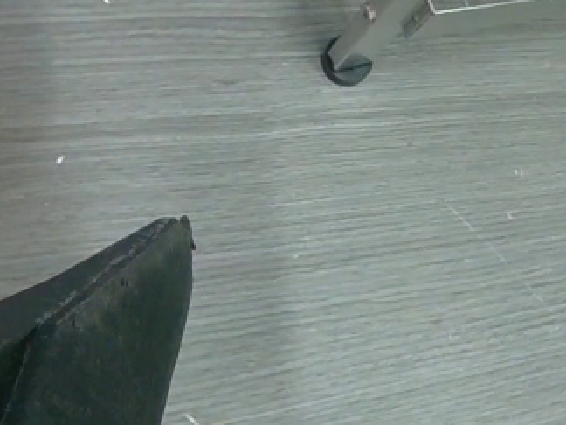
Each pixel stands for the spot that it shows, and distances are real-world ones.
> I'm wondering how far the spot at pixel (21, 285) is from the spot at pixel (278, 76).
The estimated distance from the spot at pixel (21, 285) to the spot at pixel (278, 76) is 13.6 cm.
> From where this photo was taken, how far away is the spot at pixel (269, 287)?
The depth of the spot at pixel (269, 287) is 32.9 cm.
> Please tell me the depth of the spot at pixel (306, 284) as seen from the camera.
The spot at pixel (306, 284) is at a depth of 33.3 cm.
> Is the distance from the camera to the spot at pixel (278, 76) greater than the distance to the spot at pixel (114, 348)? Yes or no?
Yes.
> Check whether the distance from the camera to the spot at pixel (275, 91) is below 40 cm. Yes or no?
Yes.
